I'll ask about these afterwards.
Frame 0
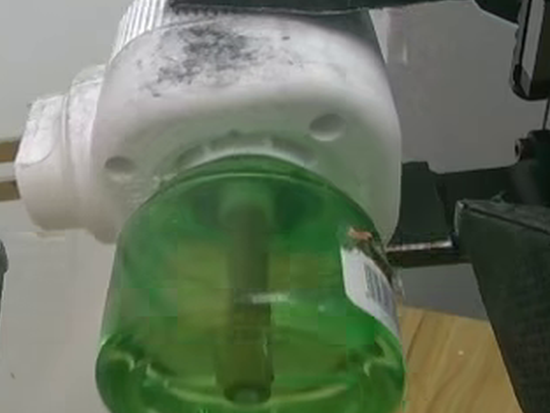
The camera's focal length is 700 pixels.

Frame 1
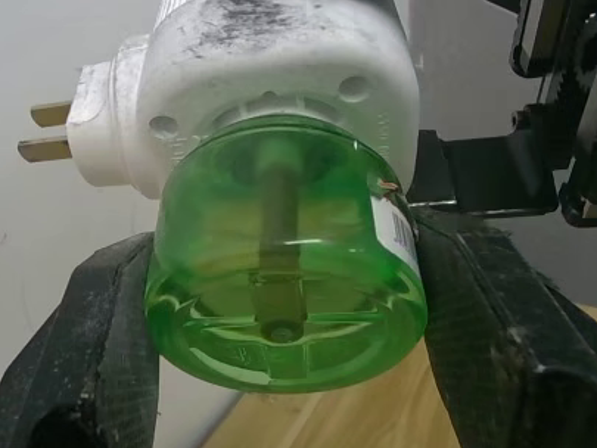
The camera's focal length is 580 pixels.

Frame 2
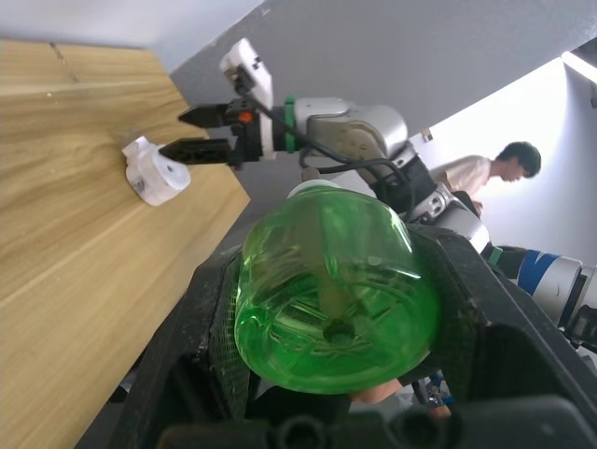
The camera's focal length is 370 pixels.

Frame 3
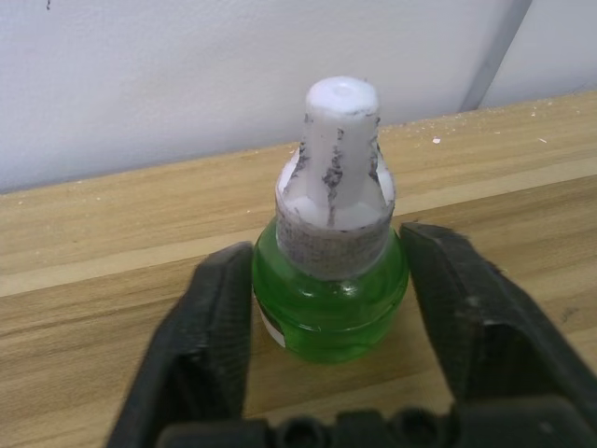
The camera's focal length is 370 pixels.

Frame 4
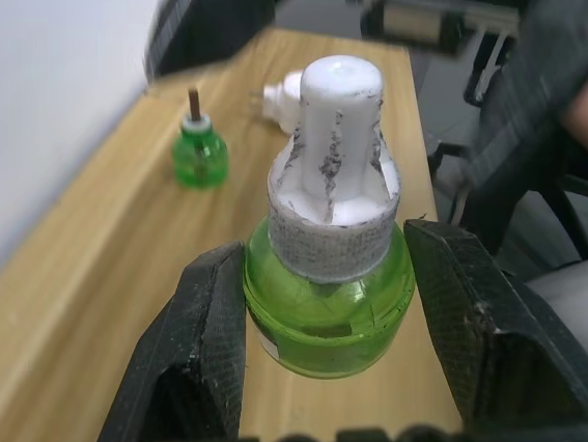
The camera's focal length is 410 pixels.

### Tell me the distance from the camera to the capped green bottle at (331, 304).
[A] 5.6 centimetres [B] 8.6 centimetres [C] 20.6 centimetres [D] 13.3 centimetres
[B]

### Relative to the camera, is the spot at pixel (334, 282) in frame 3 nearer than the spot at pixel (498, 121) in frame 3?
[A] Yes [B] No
[A]

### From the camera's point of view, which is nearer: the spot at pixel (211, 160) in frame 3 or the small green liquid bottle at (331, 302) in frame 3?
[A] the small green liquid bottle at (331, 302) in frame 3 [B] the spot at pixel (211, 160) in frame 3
[A]

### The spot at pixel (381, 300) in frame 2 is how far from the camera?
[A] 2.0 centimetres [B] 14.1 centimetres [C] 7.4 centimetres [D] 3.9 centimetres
[C]

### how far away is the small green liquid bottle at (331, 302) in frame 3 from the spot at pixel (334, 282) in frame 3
0.5 centimetres

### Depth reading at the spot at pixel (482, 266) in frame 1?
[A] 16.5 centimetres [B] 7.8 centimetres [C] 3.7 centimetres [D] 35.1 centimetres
[B]

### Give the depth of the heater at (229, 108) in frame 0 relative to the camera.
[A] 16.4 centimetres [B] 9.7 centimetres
[B]

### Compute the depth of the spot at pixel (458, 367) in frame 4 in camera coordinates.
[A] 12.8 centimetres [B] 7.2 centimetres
[B]

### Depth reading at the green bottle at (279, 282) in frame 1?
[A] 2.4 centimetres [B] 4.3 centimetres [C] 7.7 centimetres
[C]

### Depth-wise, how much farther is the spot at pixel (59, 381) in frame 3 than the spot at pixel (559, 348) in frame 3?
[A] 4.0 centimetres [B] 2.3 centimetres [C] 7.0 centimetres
[A]

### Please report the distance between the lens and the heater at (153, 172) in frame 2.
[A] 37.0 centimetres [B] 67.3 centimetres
[A]

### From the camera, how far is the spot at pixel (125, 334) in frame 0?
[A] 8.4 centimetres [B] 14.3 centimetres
[A]

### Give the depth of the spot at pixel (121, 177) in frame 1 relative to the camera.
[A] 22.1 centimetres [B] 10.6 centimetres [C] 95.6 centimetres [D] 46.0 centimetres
[B]

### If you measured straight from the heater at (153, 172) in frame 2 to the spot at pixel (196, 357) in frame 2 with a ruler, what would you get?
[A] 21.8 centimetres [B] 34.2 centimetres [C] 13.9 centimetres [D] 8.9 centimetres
[B]

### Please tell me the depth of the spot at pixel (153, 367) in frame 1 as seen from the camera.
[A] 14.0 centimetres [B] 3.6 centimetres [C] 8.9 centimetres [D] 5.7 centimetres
[C]

